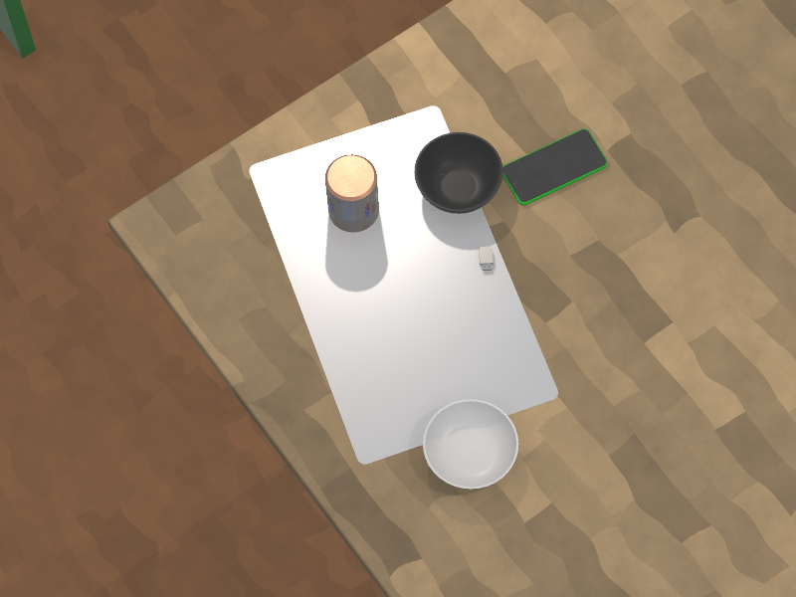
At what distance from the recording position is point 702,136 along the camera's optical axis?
3.52 metres

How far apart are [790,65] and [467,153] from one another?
1.666 feet

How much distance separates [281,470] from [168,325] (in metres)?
0.35

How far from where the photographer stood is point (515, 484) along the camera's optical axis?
3.30 m

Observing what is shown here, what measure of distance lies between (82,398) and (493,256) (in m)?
1.17

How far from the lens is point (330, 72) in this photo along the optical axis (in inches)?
181.06

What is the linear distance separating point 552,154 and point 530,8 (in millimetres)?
255

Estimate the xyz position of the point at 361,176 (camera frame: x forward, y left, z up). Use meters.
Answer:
(3.379, 0.051, 0.172)

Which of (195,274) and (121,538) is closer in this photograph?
(195,274)

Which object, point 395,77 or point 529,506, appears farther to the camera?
point 395,77

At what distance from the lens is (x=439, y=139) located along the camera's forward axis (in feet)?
11.39

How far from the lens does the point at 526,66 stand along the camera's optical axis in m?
3.57

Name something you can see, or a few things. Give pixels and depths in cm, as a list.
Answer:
- plug [486,258]: 343.4 cm
- bowl [458,172]: 349.7 cm

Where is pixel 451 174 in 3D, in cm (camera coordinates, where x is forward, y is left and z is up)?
(349.6, -7.8, 18.1)

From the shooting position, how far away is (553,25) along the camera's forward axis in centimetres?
360.0

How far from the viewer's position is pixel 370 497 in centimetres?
329.9

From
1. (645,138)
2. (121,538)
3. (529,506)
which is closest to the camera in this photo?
(529,506)

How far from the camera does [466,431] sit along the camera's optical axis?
10.929 ft
